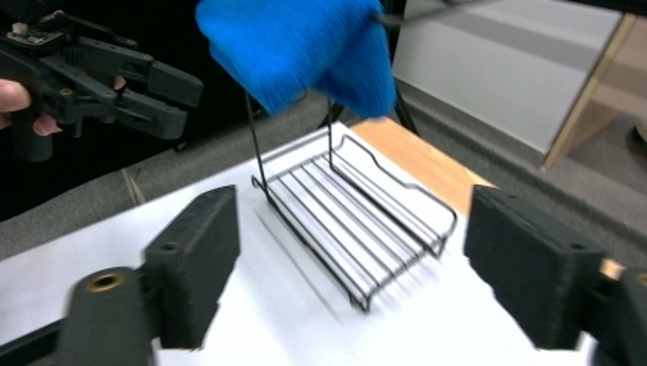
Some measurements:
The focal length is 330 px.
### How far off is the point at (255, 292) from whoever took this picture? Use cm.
34.7 centimeters

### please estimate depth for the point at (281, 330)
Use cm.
31.7 centimeters

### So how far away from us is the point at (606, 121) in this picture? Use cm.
149.7 centimeters

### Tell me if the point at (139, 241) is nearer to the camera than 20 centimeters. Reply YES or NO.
NO

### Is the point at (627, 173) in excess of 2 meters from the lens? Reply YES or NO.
NO

